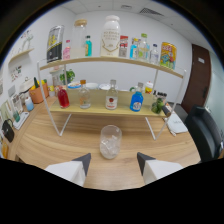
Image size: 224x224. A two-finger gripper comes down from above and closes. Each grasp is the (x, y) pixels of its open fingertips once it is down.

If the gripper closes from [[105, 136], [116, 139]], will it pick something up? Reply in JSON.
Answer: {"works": false, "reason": "too_narrow"}

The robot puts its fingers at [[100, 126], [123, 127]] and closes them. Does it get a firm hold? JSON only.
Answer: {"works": false, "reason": "misses"}

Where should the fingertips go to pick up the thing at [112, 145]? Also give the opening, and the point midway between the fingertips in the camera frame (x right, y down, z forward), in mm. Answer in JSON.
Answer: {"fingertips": [[97, 137], [124, 139]], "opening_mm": 84, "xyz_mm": [-4, 81, 264]}

